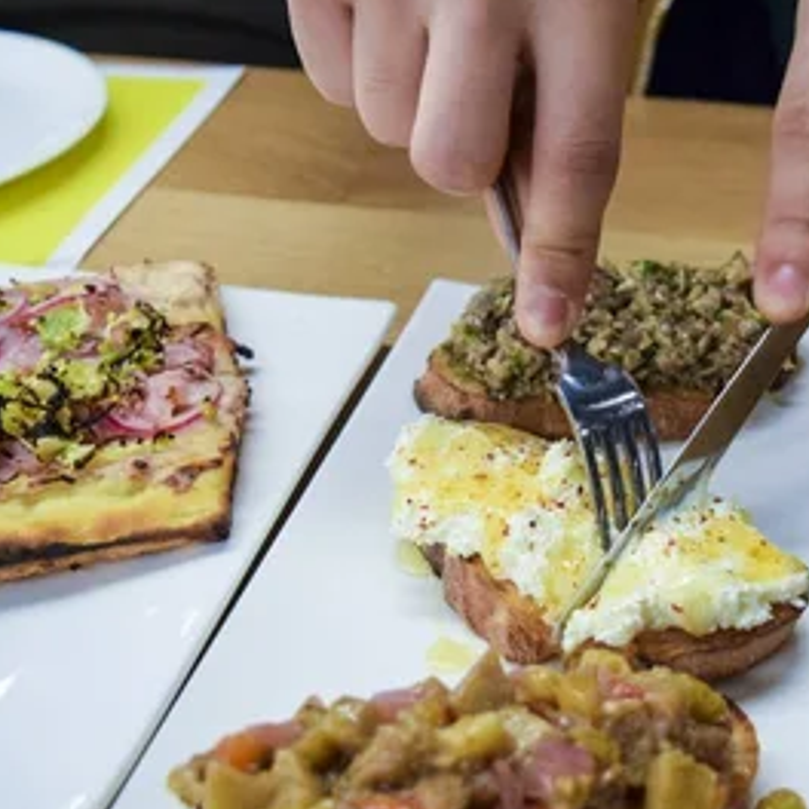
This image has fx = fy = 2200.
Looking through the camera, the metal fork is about 51 centimeters away.
